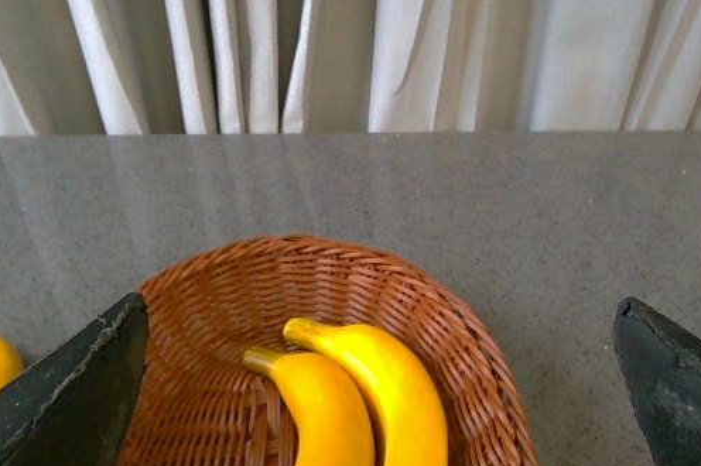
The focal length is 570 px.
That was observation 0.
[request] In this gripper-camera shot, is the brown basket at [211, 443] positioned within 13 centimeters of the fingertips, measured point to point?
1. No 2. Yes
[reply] 1.
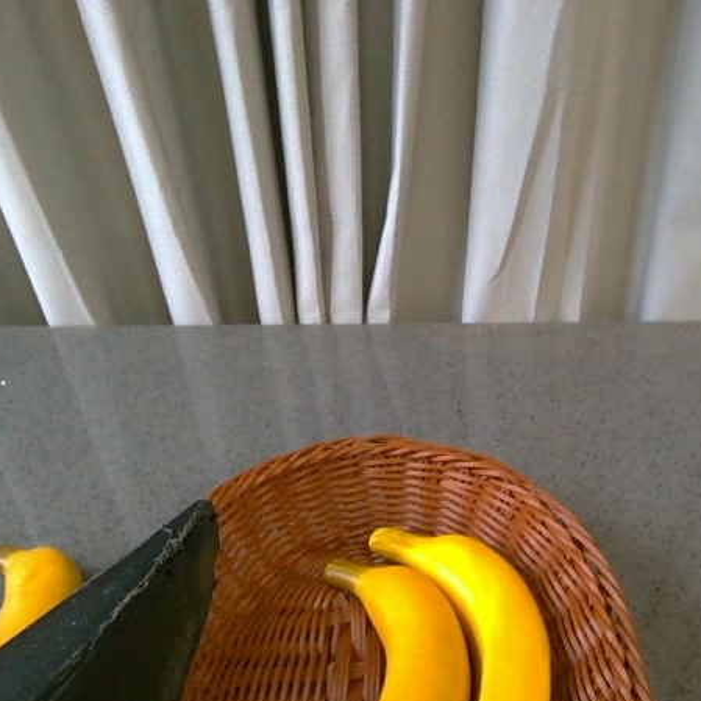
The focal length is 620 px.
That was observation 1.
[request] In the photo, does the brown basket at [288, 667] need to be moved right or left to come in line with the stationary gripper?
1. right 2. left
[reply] 1.
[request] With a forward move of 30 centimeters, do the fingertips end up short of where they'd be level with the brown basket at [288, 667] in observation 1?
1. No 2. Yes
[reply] 1.
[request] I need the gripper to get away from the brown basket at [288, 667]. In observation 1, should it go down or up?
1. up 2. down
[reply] 1.
